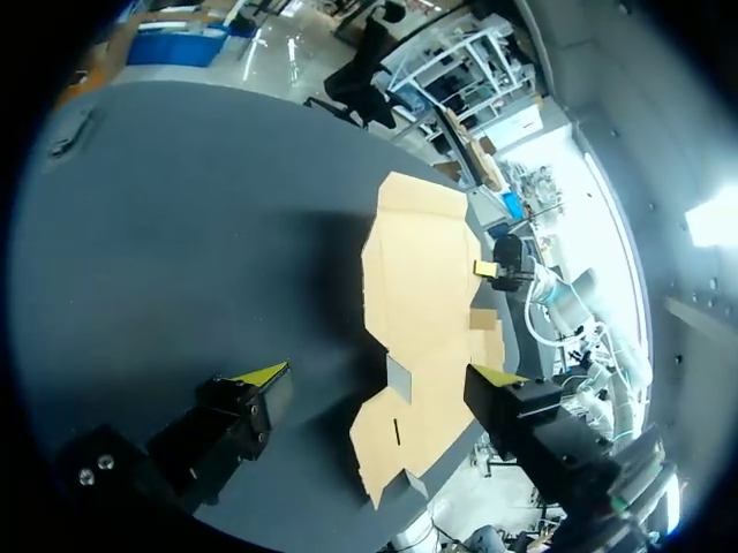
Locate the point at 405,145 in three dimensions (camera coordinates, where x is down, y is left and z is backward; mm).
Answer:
(-1587, -294, -2439)

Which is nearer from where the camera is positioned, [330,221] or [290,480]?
[290,480]

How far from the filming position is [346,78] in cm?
114.1

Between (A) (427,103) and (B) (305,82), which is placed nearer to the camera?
(B) (305,82)

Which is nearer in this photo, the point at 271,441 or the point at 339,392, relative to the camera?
the point at 271,441

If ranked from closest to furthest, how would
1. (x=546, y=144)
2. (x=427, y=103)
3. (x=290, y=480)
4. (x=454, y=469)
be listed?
1. (x=290, y=480)
2. (x=454, y=469)
3. (x=427, y=103)
4. (x=546, y=144)

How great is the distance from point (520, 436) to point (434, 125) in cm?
375.4

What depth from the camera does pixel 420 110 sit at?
249.5cm

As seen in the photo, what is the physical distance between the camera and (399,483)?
0.797 ft

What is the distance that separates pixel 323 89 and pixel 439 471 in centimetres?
270.4

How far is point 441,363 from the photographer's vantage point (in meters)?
0.346

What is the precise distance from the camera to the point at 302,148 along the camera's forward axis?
313mm

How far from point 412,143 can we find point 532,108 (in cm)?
217.5

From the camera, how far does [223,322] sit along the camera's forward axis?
0.181 meters

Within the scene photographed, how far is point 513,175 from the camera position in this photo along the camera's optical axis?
372.3 cm

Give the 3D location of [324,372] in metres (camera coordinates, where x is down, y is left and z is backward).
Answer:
(0.092, 0.057, -0.238)

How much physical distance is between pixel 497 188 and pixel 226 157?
1.582m

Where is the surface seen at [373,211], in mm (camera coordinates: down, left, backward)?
(-119, 11, -383)

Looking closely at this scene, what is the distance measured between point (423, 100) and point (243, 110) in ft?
9.895

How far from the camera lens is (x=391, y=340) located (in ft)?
0.841

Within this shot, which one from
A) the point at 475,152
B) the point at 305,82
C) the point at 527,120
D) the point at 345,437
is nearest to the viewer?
the point at 345,437

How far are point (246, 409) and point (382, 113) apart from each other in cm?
174.1

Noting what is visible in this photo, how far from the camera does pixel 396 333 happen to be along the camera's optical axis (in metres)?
0.262
